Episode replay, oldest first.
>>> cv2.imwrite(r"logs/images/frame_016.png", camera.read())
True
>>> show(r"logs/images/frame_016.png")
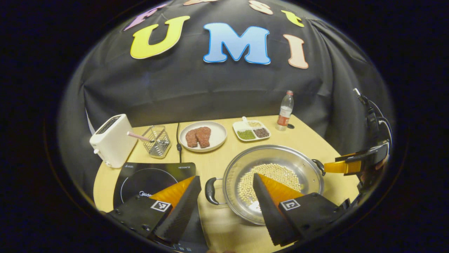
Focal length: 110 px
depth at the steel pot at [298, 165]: 0.285 meters
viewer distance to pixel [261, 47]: 0.427 meters
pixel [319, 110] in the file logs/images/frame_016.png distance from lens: 0.704 meters
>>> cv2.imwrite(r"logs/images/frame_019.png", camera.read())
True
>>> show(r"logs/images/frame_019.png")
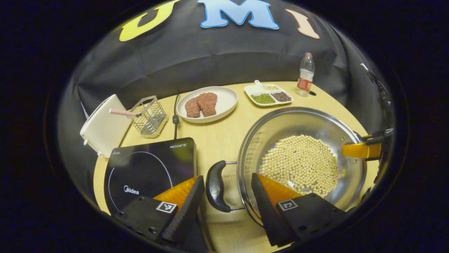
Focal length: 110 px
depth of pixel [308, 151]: 0.193 meters
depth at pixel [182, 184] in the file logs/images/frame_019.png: 0.115 meters
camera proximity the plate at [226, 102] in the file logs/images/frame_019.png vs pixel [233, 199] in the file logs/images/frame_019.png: pixel [233, 199] in the file logs/images/frame_019.png
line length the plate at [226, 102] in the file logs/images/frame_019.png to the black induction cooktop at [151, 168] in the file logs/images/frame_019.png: 0.318 meters
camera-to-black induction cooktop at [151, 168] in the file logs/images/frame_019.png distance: 0.170 meters
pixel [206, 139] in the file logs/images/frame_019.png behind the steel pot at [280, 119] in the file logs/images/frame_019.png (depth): 0.077 meters
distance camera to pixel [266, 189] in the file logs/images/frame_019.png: 0.098 meters
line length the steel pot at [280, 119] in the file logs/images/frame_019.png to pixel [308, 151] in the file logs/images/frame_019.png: 0.107 meters
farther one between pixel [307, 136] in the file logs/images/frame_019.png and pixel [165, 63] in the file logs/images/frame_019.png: pixel [165, 63] in the file logs/images/frame_019.png
